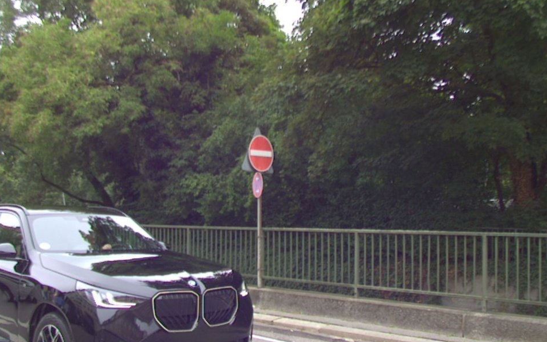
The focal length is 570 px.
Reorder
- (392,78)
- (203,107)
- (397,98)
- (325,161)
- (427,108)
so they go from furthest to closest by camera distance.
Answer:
(203,107) → (397,98) → (427,108) → (325,161) → (392,78)

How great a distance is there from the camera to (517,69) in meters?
12.5

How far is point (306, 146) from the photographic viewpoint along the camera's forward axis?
12169mm

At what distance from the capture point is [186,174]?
62.9ft

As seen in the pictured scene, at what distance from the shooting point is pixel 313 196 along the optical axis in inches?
633

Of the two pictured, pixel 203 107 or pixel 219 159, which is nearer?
pixel 219 159

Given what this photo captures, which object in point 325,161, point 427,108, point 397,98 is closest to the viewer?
point 325,161

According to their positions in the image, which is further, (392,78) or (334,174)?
(334,174)

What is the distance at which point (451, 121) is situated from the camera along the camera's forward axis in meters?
13.1

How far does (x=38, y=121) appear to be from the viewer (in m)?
16.5

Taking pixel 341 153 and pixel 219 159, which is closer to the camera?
pixel 341 153

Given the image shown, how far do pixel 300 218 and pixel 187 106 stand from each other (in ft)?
20.6

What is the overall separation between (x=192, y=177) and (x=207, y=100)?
10.9ft

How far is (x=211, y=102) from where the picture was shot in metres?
21.1

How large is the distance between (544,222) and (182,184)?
10.6m

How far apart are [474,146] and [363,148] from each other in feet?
9.29

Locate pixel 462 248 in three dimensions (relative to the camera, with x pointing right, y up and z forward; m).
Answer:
(4.40, -1.77, 13.84)

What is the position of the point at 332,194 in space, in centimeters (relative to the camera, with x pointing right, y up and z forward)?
(161, -65, 1622)

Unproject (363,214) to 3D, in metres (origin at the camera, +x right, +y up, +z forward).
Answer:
(2.38, -1.13, 15.56)

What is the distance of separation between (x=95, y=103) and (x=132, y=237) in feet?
34.4

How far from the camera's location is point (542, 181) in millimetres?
15233

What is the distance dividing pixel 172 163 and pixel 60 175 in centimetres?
756

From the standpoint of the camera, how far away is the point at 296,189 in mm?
16479
